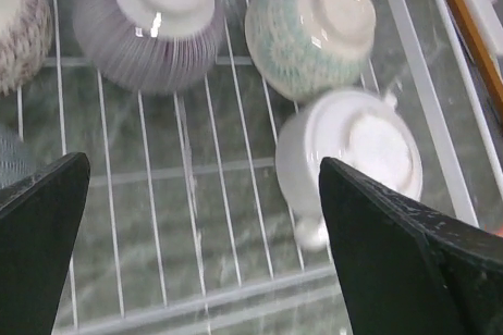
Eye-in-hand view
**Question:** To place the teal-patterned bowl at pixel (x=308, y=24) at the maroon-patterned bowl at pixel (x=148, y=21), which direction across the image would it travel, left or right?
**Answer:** Left

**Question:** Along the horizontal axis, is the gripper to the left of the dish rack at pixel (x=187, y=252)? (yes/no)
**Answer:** No

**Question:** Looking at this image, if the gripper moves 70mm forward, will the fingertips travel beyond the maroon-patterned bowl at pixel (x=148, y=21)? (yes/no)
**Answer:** No

